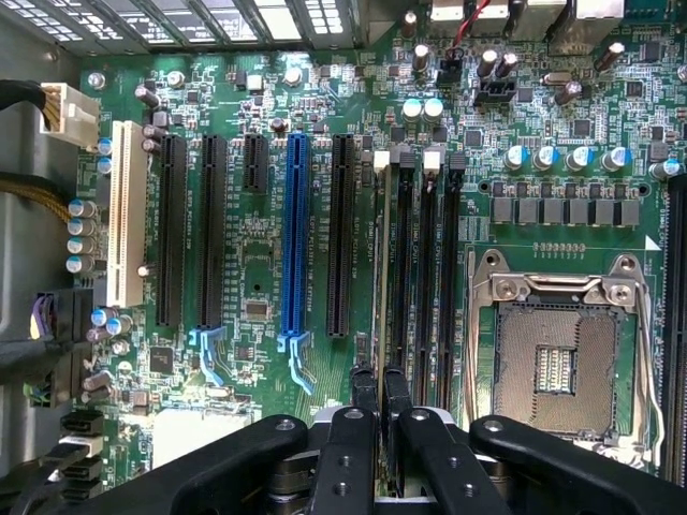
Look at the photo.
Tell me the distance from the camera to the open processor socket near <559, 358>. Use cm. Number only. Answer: 18.2
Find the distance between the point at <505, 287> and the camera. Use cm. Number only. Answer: 18.3
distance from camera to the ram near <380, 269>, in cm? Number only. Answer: 19.1
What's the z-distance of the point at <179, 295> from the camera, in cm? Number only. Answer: 20.2
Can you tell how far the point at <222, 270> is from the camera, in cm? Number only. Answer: 20.2
